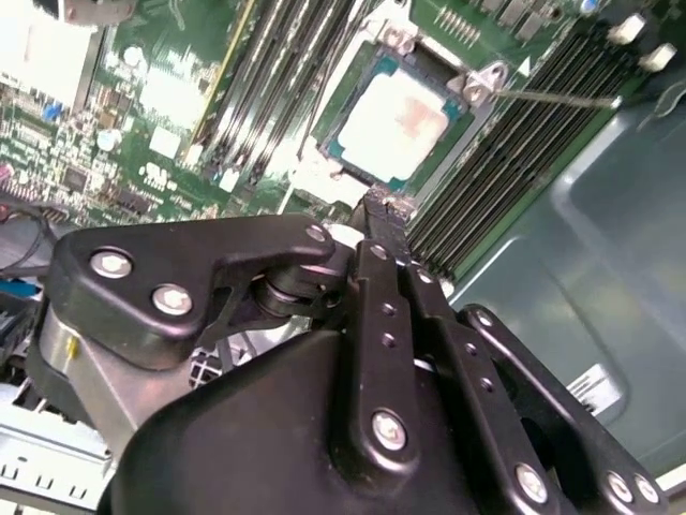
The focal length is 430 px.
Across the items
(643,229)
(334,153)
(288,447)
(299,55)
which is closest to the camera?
(288,447)

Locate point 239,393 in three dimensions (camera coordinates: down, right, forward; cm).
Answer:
(2.1, -1.6, 6.5)

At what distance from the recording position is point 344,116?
0.208 m

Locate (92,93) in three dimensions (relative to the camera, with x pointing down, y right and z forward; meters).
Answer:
(-0.079, -0.121, 0.205)

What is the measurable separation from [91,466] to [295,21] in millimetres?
255

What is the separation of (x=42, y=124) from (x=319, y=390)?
22.3 cm

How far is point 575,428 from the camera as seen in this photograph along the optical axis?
3.63 inches

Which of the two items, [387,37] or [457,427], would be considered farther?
[387,37]

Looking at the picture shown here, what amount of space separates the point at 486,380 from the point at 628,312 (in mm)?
107

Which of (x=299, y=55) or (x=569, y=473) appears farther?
(x=299, y=55)

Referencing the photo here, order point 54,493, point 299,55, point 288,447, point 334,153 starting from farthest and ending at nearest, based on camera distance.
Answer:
1. point 54,493
2. point 334,153
3. point 299,55
4. point 288,447

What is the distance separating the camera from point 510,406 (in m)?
0.082

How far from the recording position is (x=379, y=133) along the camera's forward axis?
0.207 m

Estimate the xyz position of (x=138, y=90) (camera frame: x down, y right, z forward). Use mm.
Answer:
(-80, -98, 204)

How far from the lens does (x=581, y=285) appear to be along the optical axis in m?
0.183

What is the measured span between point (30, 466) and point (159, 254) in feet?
0.788

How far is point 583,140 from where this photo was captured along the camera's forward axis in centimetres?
21.4

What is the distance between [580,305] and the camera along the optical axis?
0.179 m

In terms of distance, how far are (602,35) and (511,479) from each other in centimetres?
19.7

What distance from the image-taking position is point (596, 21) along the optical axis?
179mm

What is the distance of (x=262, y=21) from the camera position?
0.184 m

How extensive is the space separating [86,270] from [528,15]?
201 mm

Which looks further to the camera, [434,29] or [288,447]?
[434,29]
